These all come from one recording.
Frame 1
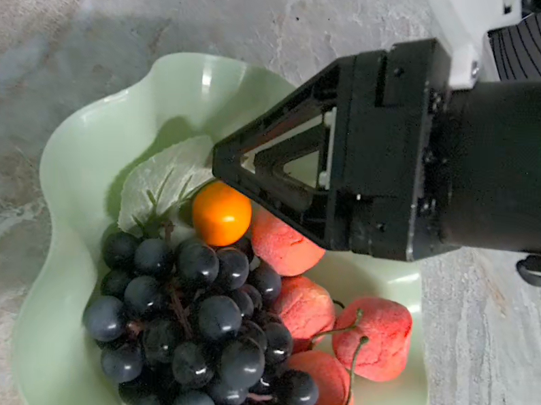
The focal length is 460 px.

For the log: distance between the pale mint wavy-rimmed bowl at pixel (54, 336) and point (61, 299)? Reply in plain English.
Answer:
Roughly 13 mm.
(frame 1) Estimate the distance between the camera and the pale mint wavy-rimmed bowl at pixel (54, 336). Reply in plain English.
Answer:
151 mm from the camera.
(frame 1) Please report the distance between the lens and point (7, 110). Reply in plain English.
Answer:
It's roughly 214 mm from the lens.
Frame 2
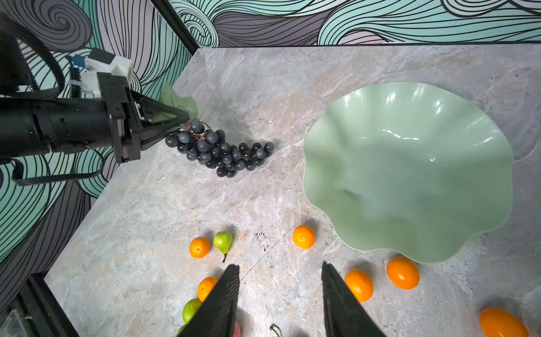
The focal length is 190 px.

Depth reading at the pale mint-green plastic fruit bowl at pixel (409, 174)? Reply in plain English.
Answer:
I'd estimate 279 mm.
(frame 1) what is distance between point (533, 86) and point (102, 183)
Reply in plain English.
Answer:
They're about 158 mm apart.
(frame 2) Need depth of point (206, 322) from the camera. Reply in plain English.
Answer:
Somewhere near 60 mm.
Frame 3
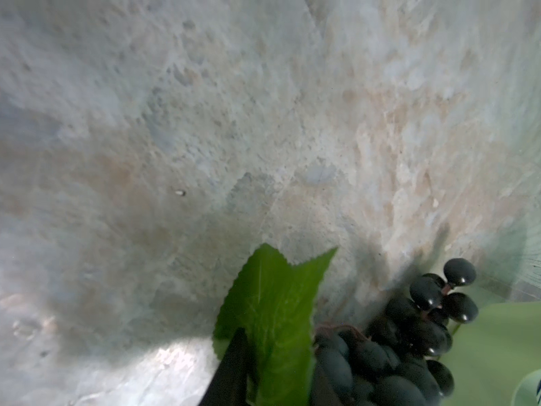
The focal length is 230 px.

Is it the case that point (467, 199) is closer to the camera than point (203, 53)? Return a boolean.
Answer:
false
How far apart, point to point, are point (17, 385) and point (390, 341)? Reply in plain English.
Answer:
About 165 mm apart.
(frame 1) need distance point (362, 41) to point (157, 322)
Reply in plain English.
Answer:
~342 mm
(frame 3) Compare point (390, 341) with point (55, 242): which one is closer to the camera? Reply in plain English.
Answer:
Should be point (55, 242).
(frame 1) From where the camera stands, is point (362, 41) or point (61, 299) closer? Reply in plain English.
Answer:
Point (61, 299) is closer.
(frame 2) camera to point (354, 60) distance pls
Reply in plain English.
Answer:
401 mm or so.
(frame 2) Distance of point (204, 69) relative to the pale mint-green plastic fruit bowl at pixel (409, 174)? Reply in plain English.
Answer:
They're about 583 mm apart.
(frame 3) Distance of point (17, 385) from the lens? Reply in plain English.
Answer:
Looks like 63 mm.
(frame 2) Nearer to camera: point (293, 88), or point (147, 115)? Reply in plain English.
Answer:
Point (147, 115), I think.
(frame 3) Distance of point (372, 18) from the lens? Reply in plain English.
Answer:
Estimated at 94 mm.
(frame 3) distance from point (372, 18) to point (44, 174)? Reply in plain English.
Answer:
Approximately 122 mm.
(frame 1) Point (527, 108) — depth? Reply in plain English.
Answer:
Looks like 164 mm.
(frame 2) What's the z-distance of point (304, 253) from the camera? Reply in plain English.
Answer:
Roughly 284 mm.
